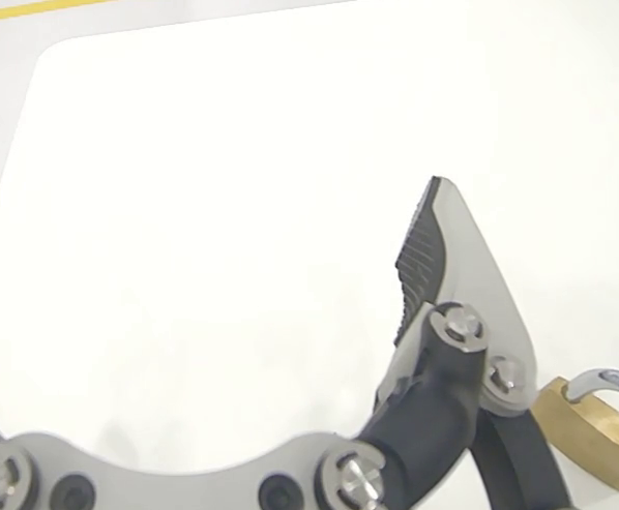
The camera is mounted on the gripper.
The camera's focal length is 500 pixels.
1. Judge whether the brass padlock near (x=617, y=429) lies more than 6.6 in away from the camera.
yep
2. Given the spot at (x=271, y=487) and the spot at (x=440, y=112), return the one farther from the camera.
spot at (x=440, y=112)
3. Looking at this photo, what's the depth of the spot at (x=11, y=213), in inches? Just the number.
11.6
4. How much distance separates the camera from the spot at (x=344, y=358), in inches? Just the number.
10.4
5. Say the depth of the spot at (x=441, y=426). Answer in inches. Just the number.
3.3
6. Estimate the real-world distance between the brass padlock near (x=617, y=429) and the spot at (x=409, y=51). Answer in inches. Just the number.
11.1
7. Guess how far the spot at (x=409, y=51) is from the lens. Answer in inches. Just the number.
15.4
